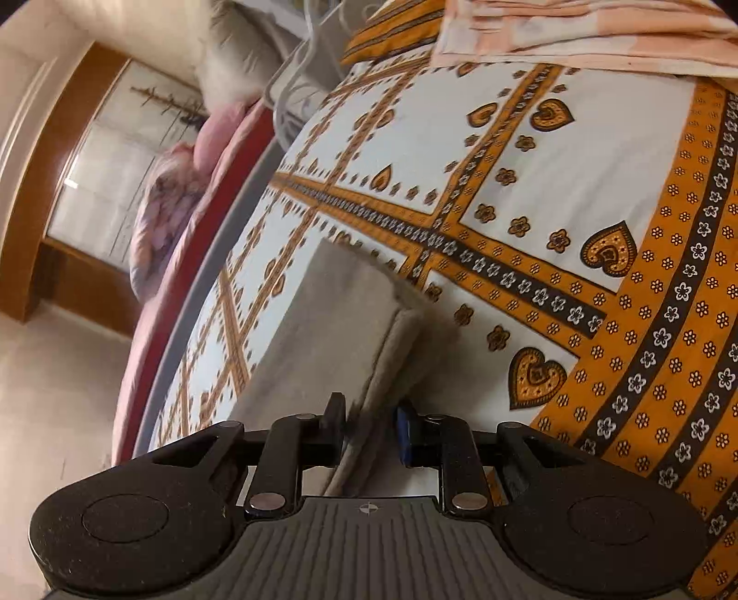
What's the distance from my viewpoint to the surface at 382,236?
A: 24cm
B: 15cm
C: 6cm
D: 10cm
A
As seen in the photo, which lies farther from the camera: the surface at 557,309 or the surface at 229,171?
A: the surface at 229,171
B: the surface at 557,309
A
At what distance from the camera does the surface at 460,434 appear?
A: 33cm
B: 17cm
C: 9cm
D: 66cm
C
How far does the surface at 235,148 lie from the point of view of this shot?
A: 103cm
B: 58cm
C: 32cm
A
